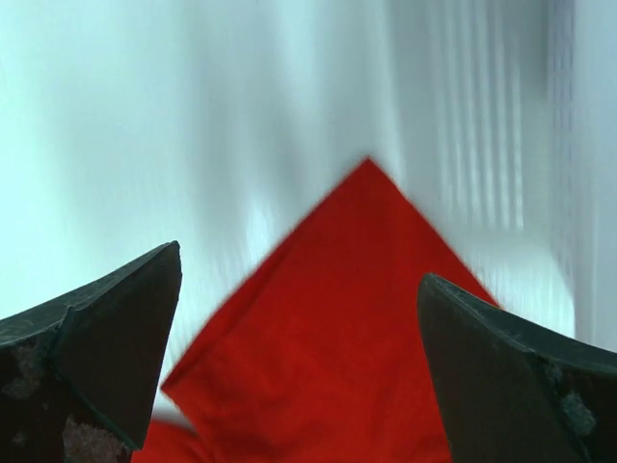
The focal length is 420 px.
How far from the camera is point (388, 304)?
21.7cm

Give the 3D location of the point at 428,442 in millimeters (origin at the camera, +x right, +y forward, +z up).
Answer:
(67, 234, -118)

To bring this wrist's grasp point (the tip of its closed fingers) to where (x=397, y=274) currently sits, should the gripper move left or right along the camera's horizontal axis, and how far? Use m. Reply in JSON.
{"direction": "right", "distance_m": 0.051}

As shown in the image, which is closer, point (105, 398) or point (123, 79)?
point (105, 398)

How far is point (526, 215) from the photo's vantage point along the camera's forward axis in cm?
20.2

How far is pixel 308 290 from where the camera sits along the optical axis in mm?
219

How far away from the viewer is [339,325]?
222mm

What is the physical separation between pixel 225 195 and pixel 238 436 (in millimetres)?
142

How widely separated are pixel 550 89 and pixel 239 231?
0.526 feet

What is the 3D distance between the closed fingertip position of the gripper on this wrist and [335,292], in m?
0.07

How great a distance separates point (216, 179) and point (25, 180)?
10.3 centimetres

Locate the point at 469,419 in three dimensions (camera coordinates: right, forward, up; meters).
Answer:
(0.040, 0.103, -0.047)

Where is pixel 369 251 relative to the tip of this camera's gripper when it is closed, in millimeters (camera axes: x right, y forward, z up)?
(36, 62, 7)

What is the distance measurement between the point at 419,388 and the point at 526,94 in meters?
0.16

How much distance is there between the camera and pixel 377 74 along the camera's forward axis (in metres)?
0.19

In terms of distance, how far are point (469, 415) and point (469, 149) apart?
0.428ft

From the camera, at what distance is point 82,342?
0.282 feet

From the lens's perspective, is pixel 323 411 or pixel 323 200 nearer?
pixel 323 200

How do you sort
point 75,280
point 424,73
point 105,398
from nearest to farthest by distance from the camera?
point 105,398 → point 424,73 → point 75,280

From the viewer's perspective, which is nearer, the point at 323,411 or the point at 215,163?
the point at 215,163

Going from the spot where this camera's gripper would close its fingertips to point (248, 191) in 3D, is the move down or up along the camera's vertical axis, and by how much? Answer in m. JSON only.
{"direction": "up", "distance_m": 0.037}

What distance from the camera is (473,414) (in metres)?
0.10

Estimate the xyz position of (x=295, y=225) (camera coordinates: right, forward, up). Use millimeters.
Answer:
(-7, 211, 3)

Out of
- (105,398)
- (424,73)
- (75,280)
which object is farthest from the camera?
(75,280)

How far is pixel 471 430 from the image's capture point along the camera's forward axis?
102mm

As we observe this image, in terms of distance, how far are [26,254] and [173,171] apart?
98 mm

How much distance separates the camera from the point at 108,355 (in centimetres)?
9.7
